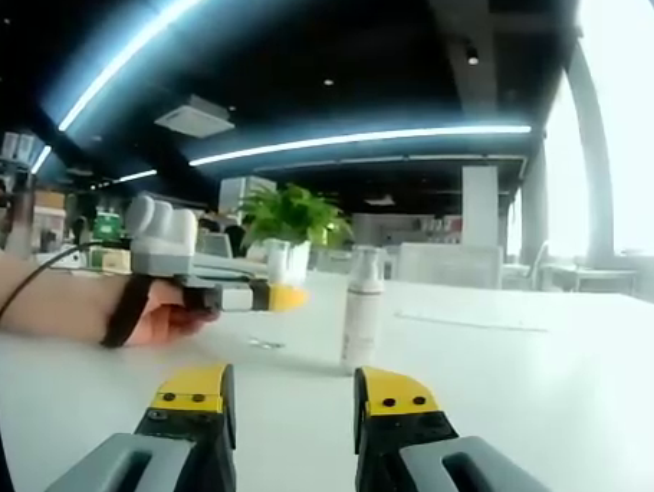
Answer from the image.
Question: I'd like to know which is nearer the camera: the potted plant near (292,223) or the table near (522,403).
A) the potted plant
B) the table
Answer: B) the table

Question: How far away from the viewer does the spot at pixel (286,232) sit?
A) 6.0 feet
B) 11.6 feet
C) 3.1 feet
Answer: C) 3.1 feet

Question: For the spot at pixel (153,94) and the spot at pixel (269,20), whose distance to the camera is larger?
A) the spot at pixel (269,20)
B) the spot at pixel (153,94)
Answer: B) the spot at pixel (153,94)

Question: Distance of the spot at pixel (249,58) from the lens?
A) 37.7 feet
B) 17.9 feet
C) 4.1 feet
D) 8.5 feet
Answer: D) 8.5 feet

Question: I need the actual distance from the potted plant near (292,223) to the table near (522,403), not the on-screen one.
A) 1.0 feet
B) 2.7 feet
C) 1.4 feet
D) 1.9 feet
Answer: B) 2.7 feet

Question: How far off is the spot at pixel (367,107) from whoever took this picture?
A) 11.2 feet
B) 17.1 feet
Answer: A) 11.2 feet

